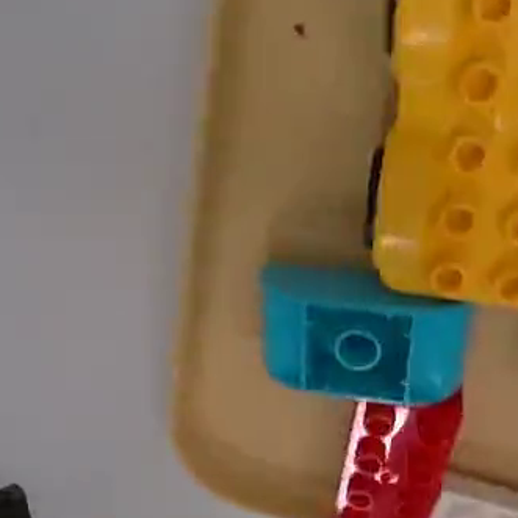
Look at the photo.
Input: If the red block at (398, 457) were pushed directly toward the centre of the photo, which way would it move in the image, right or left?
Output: Left.
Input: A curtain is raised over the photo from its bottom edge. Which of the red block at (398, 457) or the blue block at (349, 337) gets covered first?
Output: The red block.
